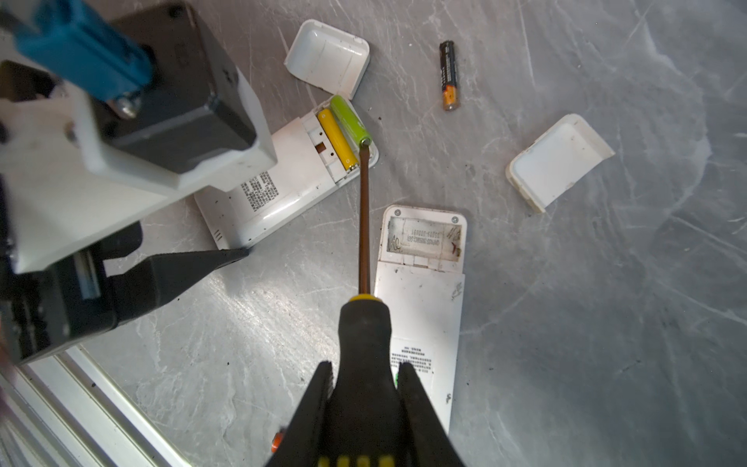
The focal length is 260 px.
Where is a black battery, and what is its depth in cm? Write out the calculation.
Location: (448, 75)
Opposite edges: (447, 40), (451, 109)
Size in pixels = √((451 - 447)² + (109 - 40)²) = 69 px
Physical size ≈ 4.4 cm
Depth = focal length · physical size / size in pixels = 260 · 4.4 / 69 = 16.6 cm
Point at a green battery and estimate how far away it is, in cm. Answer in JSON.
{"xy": [348, 119], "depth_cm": 17.4}
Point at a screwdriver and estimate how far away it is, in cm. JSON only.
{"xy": [365, 226], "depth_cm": 12.1}
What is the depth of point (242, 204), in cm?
18.2
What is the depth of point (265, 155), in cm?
9.7
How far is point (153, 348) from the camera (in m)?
0.199
